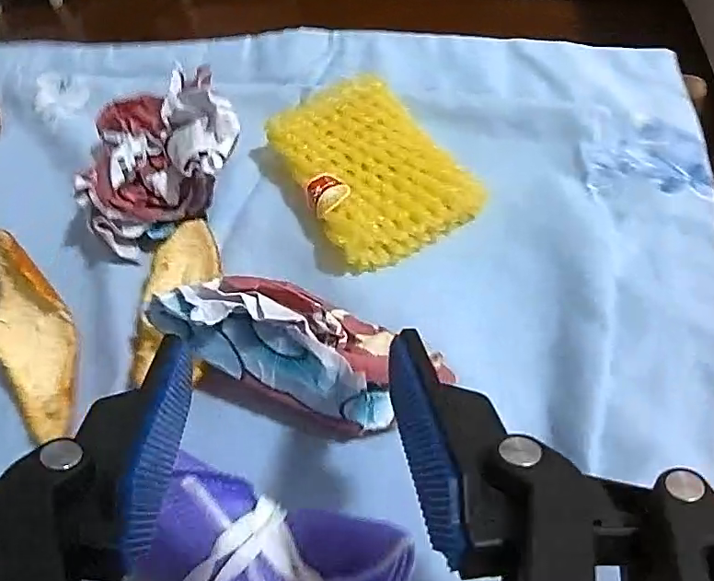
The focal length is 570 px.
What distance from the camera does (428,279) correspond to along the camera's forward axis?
0.187m

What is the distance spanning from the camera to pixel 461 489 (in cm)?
7.8

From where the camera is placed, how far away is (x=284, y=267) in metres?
0.197

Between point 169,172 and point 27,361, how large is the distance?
3.36 inches

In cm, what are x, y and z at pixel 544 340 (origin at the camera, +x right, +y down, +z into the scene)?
(5.7, 1.6, 16.8)

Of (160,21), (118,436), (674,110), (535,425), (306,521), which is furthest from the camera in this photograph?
(160,21)

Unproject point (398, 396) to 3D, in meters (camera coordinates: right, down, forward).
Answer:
(0.009, 0.022, 0.115)

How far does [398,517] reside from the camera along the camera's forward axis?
0.146m

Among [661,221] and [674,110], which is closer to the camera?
[661,221]

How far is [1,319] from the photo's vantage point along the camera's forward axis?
16.0cm

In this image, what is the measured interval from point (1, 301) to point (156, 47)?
0.603 feet

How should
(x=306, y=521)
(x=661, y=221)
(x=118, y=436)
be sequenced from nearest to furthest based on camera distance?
(x=118, y=436) → (x=306, y=521) → (x=661, y=221)

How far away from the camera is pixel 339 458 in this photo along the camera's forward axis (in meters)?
0.159

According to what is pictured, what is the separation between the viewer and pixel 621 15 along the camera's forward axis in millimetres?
1049

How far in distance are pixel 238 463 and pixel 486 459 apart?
0.098 m

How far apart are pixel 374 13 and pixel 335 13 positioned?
0.093 metres

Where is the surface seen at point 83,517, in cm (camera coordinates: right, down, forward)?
(-3.7, 3.3, 6.8)

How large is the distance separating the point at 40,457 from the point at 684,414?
155 mm

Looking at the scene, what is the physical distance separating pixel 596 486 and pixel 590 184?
0.140 meters

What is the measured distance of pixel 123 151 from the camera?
0.186m

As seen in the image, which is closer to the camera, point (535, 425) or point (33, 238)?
point (535, 425)

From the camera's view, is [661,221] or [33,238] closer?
[661,221]

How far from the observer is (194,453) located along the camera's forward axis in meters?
0.164
